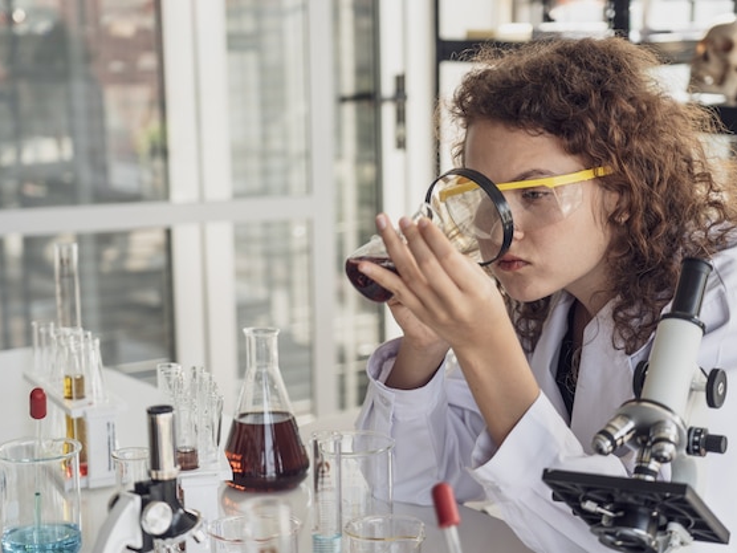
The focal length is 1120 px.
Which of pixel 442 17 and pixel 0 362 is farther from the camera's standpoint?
pixel 442 17

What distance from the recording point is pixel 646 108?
1.38m

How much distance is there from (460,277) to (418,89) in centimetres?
296

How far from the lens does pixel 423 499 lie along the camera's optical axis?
1.46 metres

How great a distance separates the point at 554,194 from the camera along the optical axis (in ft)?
4.20

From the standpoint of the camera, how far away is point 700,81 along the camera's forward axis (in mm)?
2589

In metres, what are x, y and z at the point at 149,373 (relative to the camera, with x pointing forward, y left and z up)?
(3.57, 0.70, -0.31)

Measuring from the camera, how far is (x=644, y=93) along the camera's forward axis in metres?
1.39

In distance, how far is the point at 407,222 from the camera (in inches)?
41.8

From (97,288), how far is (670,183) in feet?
7.80

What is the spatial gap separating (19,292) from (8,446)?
215 centimetres

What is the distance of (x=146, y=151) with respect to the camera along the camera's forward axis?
3.41 meters

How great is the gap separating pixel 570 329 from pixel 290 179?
2185 mm

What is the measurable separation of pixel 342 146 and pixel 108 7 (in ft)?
3.18

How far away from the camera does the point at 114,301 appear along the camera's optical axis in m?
3.46

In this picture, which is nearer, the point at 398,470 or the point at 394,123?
the point at 398,470

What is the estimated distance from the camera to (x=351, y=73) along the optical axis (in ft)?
12.7

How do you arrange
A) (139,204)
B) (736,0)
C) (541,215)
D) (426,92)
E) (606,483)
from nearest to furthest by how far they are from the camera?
(606,483) → (541,215) → (736,0) → (139,204) → (426,92)

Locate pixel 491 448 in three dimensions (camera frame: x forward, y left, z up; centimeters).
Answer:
(119, -13, -18)

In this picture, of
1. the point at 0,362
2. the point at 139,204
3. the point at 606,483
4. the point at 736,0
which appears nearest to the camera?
the point at 606,483

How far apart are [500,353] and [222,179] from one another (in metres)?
2.48

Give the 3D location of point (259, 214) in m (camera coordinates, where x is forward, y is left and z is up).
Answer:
(3.54, 0.35, 0.20)

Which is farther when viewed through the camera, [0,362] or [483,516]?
[0,362]
